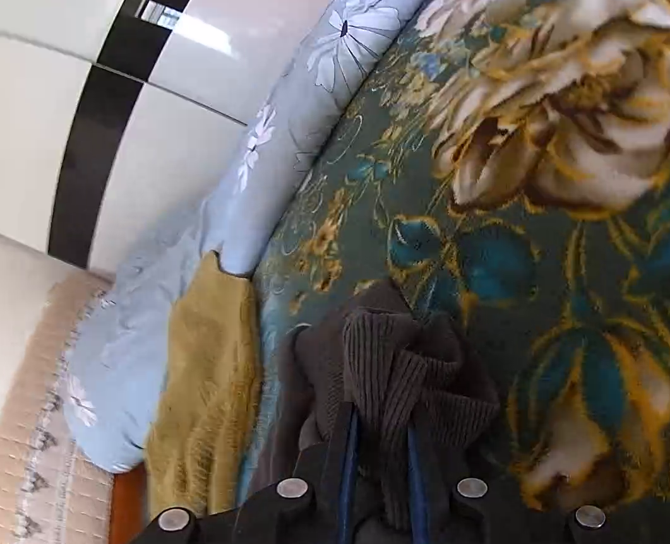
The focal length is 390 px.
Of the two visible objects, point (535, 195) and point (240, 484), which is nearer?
point (535, 195)

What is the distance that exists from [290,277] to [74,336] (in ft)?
4.751

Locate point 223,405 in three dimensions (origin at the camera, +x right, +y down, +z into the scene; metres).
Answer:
(-0.118, 0.136, 0.374)

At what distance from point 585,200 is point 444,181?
0.099 metres

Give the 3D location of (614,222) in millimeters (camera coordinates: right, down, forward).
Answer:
(96, -20, 108)

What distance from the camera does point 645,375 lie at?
0.265 ft

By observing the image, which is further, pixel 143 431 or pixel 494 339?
pixel 143 431

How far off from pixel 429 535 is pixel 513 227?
0.132 m

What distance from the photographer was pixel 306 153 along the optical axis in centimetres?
47.3

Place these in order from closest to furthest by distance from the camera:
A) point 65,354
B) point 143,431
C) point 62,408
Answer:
point 143,431 < point 62,408 < point 65,354

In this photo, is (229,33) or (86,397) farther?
(229,33)

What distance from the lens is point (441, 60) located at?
0.932ft

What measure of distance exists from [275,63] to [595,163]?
1637mm

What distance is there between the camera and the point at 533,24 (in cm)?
18.9

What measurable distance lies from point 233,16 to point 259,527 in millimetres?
1738

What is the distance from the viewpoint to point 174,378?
1.738 feet

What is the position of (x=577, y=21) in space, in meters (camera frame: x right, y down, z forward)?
(0.130, -0.148, 0.153)

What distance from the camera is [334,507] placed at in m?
0.069

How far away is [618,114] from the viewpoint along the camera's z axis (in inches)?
4.61

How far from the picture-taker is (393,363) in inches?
4.54

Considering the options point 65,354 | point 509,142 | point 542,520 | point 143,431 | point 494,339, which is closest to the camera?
point 542,520

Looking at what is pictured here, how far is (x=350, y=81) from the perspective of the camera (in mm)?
429

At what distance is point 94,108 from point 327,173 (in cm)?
160.2
